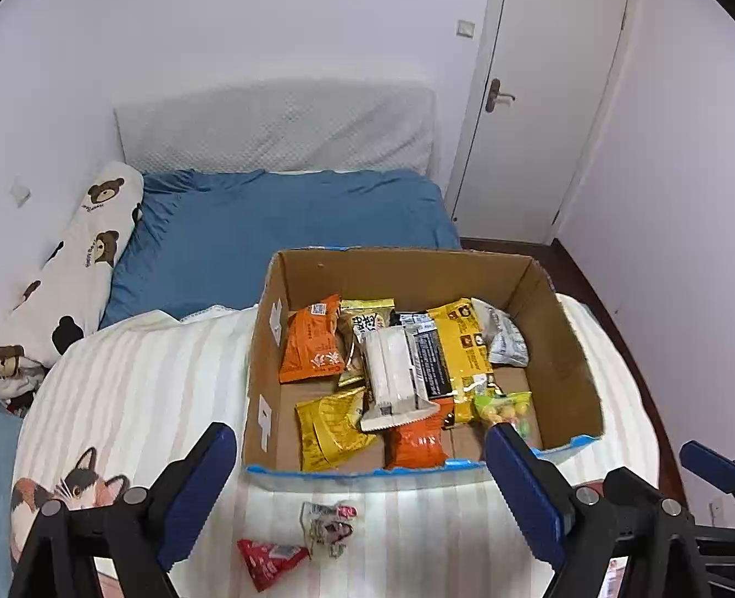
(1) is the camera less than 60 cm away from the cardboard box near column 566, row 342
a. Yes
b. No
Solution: a
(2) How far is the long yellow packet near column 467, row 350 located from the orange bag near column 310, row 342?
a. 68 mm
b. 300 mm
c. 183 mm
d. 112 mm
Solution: c
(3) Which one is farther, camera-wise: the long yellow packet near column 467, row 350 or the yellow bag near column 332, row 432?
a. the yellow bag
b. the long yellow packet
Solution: b
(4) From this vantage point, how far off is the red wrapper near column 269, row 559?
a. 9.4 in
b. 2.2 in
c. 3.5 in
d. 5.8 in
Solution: a
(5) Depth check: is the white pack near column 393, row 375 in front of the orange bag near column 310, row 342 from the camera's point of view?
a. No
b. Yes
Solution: b
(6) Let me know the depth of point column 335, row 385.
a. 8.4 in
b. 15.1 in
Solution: b
